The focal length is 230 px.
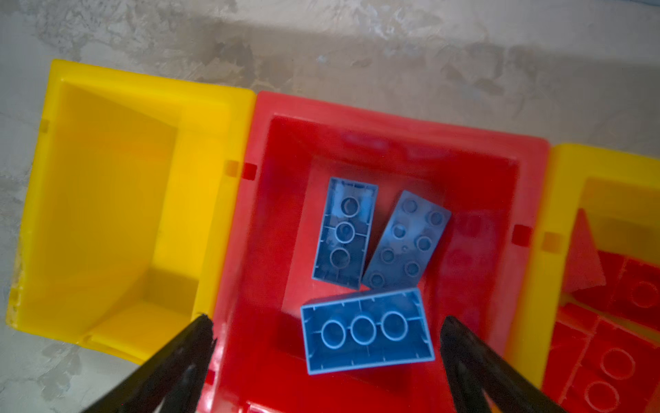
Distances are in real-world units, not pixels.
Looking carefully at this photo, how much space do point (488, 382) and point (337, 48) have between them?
7.84 inches

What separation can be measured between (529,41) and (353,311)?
0.20 m

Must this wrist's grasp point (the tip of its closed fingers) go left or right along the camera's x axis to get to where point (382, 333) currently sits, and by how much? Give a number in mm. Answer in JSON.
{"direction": "right", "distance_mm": 29}

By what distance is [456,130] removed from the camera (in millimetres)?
91

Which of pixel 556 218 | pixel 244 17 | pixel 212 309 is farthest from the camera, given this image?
pixel 244 17

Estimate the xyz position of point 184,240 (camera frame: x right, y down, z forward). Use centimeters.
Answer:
(-11.9, 2.9, 19.5)

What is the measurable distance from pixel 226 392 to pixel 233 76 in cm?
20.4

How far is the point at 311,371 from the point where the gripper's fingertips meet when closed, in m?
0.04

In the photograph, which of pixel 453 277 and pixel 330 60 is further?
pixel 330 60

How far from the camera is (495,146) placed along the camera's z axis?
89mm

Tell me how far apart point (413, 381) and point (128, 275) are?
0.718ft

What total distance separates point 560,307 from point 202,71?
0.29m

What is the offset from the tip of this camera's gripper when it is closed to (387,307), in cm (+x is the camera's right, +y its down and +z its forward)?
(3.2, -0.1, 2.3)

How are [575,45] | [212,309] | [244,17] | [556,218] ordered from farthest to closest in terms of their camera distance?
[244,17] → [575,45] → [212,309] → [556,218]

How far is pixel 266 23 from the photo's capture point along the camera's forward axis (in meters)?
0.19

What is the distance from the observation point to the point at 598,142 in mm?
149

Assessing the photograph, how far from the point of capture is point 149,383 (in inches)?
2.51

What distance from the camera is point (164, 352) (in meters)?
0.07

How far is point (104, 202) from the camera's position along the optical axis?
0.15 meters

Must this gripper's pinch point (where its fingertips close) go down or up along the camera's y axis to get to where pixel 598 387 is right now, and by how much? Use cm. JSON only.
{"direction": "down", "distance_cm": 3.1}

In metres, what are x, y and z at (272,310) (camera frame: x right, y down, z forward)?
(-0.037, 0.069, 0.160)

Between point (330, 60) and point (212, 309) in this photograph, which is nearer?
point (212, 309)

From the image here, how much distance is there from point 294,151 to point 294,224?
0.05m

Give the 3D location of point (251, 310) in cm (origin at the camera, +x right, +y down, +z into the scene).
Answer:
(-4.0, 5.4, 12.5)

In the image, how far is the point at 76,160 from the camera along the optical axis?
0.14 meters

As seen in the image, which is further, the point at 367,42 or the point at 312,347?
the point at 367,42

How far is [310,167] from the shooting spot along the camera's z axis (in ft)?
0.58
